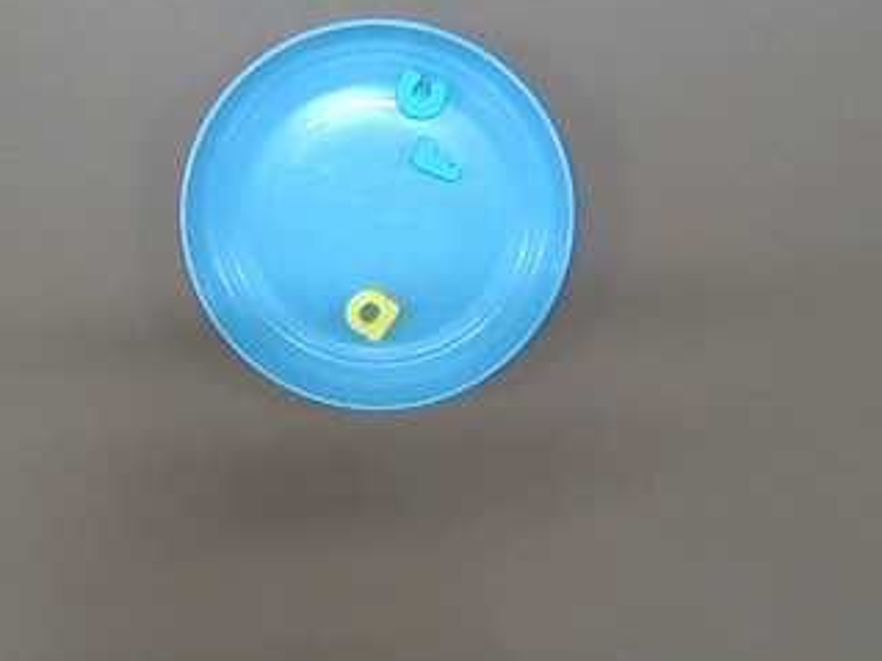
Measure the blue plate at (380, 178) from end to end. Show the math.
True size ≈ 19.8 cm
Edges: (181, 214), (573, 214)
Apparent size = 573 - 181 = 392 px
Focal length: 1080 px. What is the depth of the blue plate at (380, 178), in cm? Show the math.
Depth = focal length * true size / apparent size = 1080 * 19.8 / 392 = 54.6 cm
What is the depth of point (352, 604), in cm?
60.9
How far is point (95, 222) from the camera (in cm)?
56.4
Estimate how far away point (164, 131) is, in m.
0.553
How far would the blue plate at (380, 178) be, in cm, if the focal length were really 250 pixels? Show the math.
Depth = focal length * true size / apparent size = 250 * 19.8 / 392 = 12.6 cm
